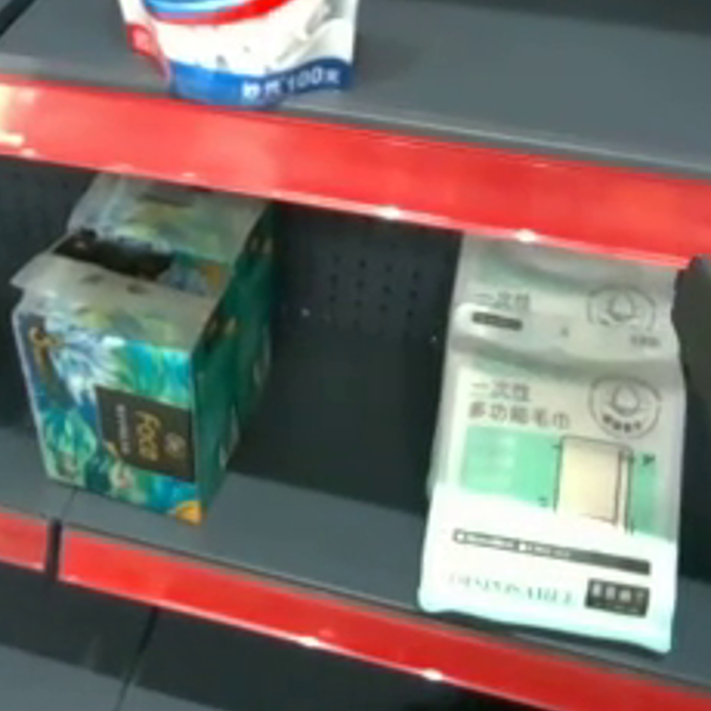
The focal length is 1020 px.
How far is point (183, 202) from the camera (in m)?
0.74
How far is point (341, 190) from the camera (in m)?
0.48
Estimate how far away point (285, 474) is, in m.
0.80
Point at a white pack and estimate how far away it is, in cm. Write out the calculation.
Pixel: (561, 440)
Opposite edges: (436, 427), (681, 459)
Apparent span = √((681 − 436)² + (459 − 427)²) = 247 px
Physical span ≈ 17.0 cm
Distance from the camera = focal length × physical span / apparent span = 1020 × 17.0 / 247 = 70.2 cm
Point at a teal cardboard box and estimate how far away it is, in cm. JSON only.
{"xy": [146, 298], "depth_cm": 66.0}
